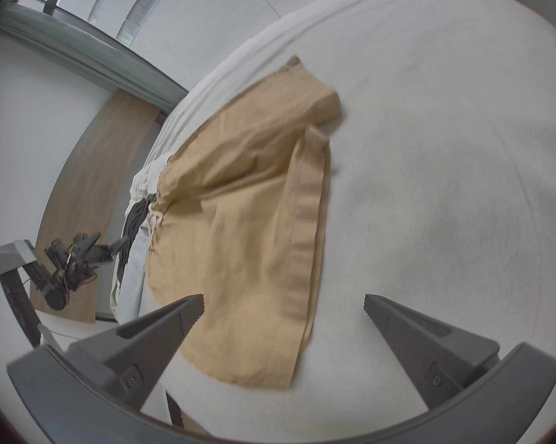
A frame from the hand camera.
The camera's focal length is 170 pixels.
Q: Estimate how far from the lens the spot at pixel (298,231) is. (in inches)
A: 5.3
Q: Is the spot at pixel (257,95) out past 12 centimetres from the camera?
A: Yep
